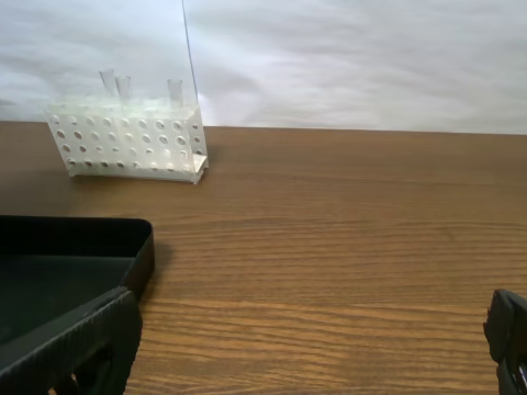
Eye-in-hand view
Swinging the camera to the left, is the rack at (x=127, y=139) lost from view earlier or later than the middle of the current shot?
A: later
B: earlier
A: later
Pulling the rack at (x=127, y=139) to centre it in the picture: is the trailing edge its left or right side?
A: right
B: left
B: left
